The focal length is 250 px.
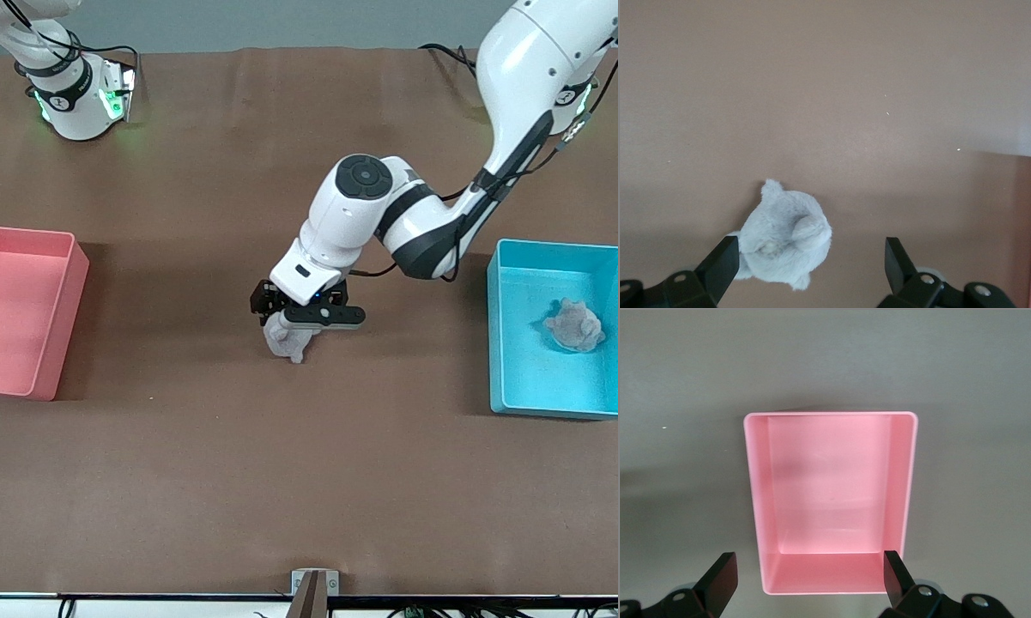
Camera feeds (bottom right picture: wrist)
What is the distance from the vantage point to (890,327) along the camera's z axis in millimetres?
393

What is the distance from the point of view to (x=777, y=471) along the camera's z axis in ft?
1.553

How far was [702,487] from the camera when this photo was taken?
1.576 feet

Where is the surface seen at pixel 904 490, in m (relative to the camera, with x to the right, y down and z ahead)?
(0.120, 0.039, 0.388)

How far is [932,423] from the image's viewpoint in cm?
44.2

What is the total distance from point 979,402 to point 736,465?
45.1 cm

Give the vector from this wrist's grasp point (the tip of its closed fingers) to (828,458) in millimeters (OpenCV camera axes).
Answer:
(13, -72, 300)

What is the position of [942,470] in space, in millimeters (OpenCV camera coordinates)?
(219, 11, 472)

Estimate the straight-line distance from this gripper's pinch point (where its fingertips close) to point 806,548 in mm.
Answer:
385

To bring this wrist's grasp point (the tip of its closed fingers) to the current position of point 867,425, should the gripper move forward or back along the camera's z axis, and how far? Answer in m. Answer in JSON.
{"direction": "forward", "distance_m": 0.279}

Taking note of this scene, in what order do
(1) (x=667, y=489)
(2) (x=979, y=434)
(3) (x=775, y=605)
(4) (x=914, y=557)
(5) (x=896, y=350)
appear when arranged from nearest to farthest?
(5) (x=896, y=350)
(2) (x=979, y=434)
(1) (x=667, y=489)
(4) (x=914, y=557)
(3) (x=775, y=605)

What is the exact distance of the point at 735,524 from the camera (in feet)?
1.663

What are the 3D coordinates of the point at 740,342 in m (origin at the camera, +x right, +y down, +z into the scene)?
(-0.139, -0.198, 0.398)

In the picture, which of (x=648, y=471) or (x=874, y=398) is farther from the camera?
(x=648, y=471)

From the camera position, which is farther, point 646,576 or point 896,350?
point 646,576

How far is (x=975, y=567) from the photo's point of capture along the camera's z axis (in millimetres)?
547

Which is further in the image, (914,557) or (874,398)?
(914,557)

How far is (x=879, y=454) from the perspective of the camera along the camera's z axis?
18.12 inches

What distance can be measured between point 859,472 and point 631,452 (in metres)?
0.426

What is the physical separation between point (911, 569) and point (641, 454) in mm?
593

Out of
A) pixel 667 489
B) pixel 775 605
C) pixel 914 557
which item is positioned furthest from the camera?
pixel 775 605

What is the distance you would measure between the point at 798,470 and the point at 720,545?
0.795ft

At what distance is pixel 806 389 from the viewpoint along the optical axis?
0.422 m

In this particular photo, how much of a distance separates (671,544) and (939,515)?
1.845ft

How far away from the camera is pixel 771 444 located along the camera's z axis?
0.456 m

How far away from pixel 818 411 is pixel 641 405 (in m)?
0.307

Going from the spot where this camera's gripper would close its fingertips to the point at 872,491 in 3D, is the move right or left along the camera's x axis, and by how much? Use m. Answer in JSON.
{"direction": "right", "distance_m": 0.100}
